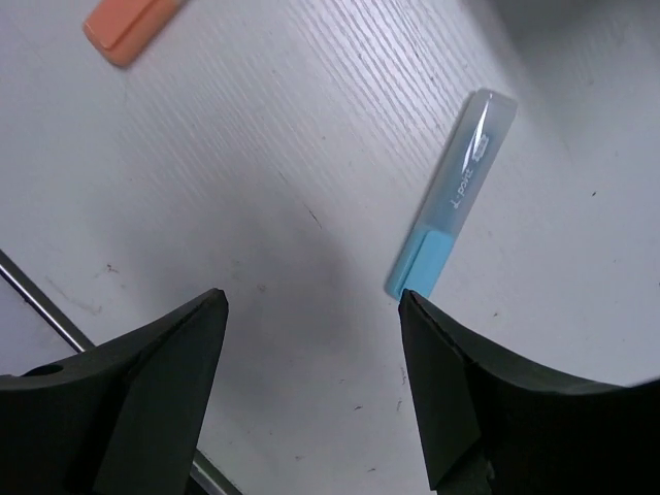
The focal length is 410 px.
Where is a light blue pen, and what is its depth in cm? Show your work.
Pixel: (489, 113)
Endpoints: (430, 188), (470, 207)
Span in the image = sqrt((470 - 430)^2 + (207 - 188)^2) = 44 px
True span: about 2.4 cm
Depth = focal length * true span / span in the image = 410 * 2.4 / 44 = 22.4 cm
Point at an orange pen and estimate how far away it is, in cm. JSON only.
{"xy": [120, 26], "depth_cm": 18.1}
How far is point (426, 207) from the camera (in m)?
0.217
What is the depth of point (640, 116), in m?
0.208
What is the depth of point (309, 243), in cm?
22.7
